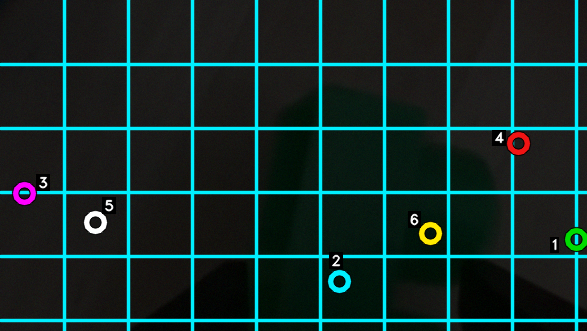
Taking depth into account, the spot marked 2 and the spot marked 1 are 0.068 metres apart.
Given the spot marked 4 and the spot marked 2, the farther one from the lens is the spot marked 4.
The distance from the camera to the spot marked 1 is 0.136 metres.
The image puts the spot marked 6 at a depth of 0.106 metres.
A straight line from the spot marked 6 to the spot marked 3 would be 0.078 metres long.
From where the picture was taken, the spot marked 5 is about 0.123 metres away.
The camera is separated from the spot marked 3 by 0.122 metres.
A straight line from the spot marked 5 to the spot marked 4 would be 0.091 metres long.
